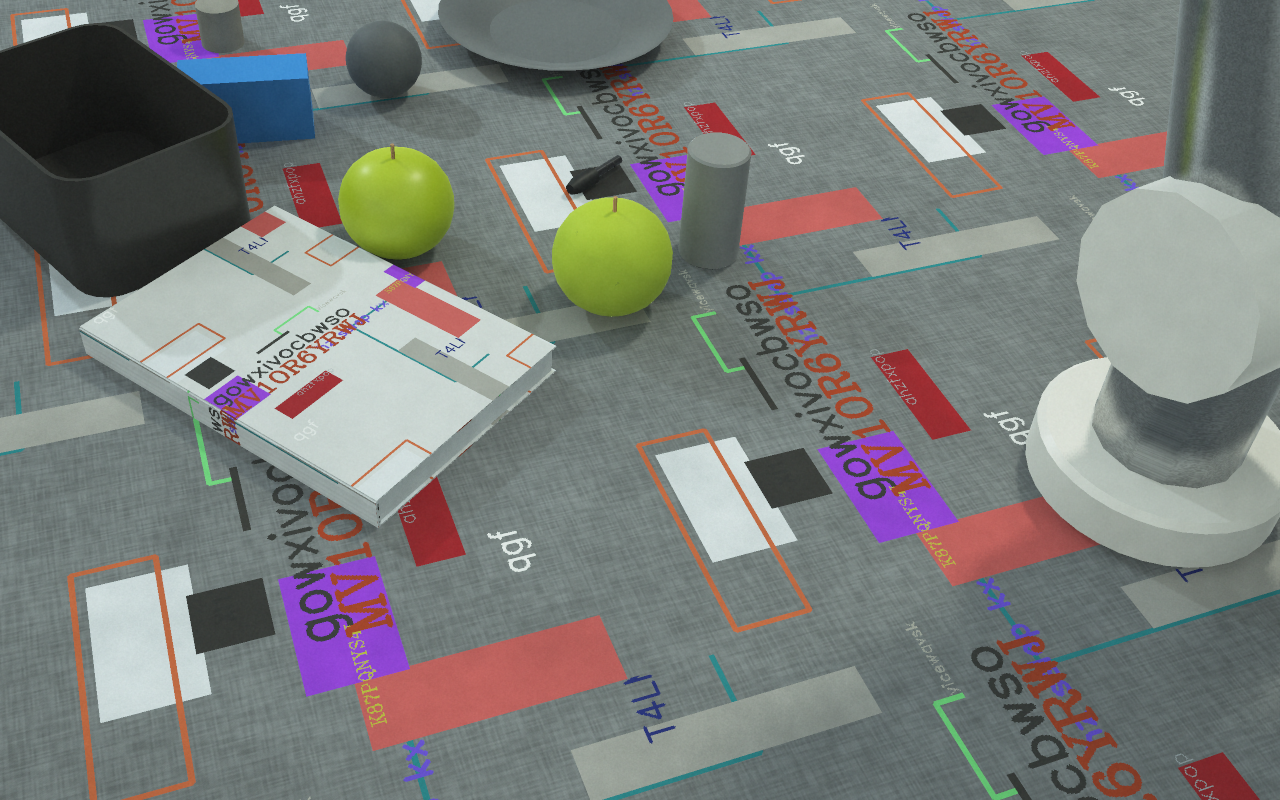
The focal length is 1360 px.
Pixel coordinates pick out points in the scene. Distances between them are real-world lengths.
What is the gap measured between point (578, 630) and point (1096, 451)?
302mm

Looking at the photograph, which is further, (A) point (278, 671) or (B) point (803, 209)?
(B) point (803, 209)

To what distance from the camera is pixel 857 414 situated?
2.660ft

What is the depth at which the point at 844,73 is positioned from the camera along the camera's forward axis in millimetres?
1109

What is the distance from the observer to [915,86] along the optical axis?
1.100 metres

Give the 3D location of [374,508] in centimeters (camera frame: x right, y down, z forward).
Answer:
(-13.9, 5.7, 71.5)

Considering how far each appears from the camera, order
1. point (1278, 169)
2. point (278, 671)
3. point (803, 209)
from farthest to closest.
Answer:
1. point (803, 209)
2. point (278, 671)
3. point (1278, 169)

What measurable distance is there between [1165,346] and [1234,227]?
73 mm

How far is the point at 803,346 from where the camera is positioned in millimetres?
854

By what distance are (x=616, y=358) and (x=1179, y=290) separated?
13.04 inches

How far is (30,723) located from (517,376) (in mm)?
310

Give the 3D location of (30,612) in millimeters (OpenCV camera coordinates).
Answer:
(-301, 105, 672)

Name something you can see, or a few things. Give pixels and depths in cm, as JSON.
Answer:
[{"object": "block", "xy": [260, 94], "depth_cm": 96.2}, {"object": "ball", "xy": [383, 59], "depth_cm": 100.1}]

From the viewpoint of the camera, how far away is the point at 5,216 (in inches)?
35.15

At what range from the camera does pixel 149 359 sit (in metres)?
0.781

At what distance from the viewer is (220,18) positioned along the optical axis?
1.058m

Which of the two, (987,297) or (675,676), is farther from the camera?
(987,297)

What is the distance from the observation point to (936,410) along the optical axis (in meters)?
0.817
